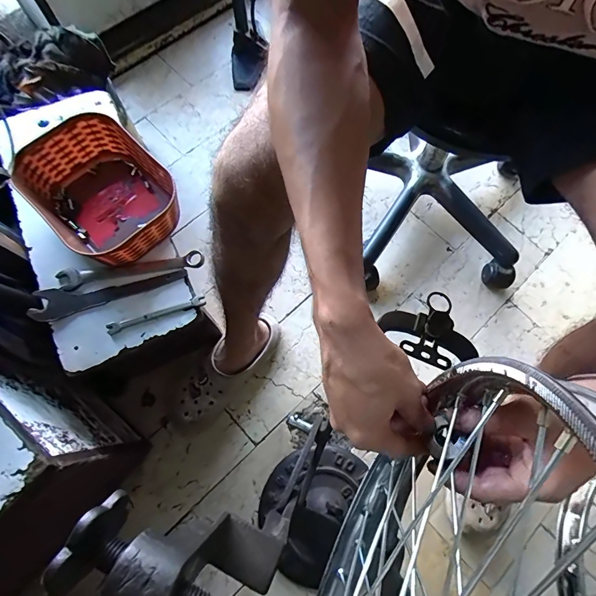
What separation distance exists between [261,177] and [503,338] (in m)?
0.67

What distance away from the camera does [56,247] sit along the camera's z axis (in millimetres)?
539

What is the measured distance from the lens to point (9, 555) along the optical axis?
0.58 m

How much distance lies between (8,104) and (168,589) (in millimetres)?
776

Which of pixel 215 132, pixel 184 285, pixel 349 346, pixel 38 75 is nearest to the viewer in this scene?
pixel 349 346

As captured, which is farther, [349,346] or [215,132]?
[215,132]

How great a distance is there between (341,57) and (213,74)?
0.82 meters

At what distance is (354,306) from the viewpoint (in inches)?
9.64

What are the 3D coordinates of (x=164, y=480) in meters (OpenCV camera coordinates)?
(-0.243, 0.333, 0.658)

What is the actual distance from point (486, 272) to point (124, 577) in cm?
77.9

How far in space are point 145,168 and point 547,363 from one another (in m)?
0.63

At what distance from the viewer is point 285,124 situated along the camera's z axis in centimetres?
25.9

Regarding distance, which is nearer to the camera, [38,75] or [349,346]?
[349,346]

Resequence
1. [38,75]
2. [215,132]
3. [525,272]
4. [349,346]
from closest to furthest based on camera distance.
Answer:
[349,346], [38,75], [525,272], [215,132]

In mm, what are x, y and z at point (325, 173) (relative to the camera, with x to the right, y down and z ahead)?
(20, -86, 250)

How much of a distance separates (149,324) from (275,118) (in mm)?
349

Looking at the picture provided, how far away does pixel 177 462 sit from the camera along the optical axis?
2.187 feet

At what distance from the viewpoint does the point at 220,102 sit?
0.91 metres

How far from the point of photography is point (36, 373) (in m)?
0.56

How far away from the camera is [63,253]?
20.85 inches

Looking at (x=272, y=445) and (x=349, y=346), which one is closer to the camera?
(x=349, y=346)

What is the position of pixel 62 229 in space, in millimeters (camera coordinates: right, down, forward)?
(-335, -98, 521)

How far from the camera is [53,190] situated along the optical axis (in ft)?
1.84
